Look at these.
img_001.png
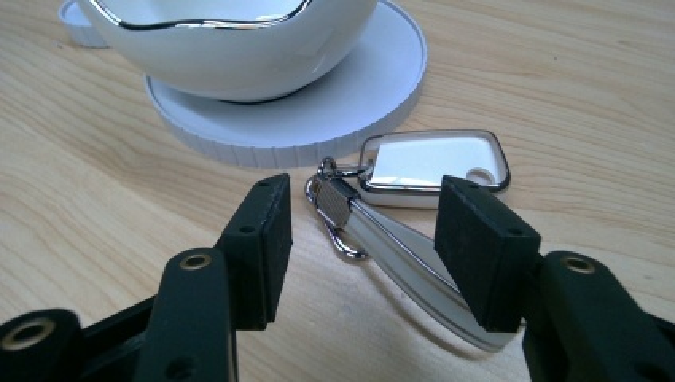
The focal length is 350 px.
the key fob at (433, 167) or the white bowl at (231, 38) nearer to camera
The white bowl is closer to the camera.
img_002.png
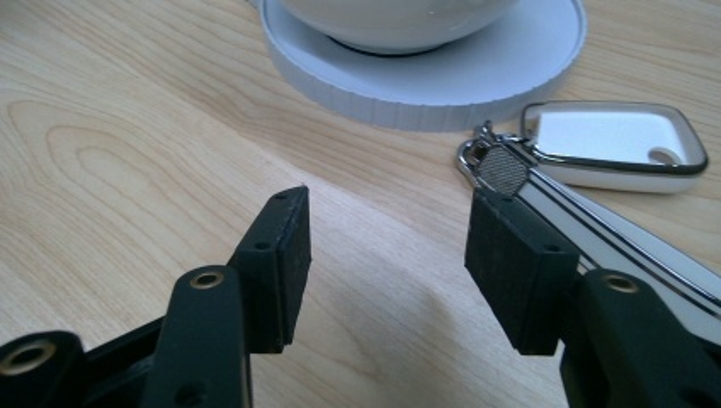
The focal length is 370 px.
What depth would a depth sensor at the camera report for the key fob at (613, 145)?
Roughly 14 cm.
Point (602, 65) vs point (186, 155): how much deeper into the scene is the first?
Close to 3 cm.
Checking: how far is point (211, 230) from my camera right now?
Roughly 14 cm from the viewpoint.
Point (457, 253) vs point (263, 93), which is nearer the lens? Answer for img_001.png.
Point (457, 253) sits closer.
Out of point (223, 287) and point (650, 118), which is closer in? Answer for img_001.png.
That's point (223, 287).
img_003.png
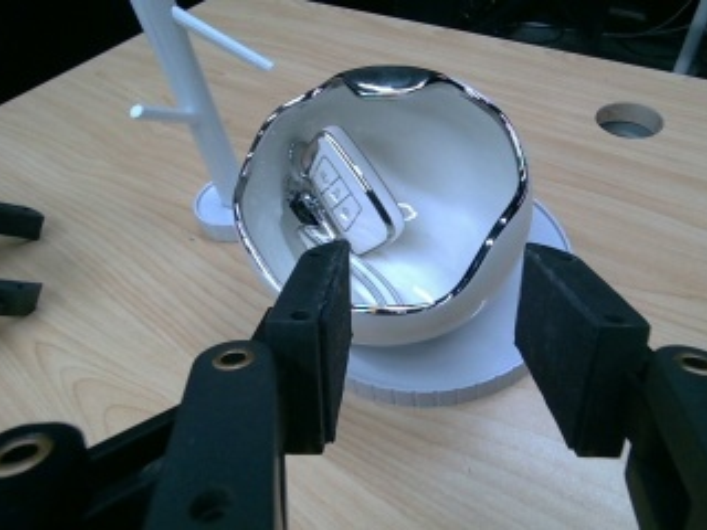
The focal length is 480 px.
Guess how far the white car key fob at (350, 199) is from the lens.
That's 25 cm.
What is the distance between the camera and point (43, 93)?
That's 52 cm.
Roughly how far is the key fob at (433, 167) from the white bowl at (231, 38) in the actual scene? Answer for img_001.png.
I get 10 cm.
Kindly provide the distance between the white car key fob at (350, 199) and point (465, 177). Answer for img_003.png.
approx 7 cm
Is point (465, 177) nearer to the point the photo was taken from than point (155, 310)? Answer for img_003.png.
yes
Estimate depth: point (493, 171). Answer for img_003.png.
Roughly 24 cm from the viewpoint.
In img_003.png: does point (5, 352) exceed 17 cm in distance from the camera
yes
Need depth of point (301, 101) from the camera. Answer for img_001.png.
I'd estimate 18 cm.
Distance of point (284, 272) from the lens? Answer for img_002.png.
Point (284, 272) sits about 7 cm away.
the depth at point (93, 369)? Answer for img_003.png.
28 cm, roughly.
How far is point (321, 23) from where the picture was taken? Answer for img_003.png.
Roughly 54 cm from the viewpoint.
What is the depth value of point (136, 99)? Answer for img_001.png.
The depth is 21 cm.
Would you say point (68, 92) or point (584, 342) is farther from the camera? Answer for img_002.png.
I'd go with point (68, 92).
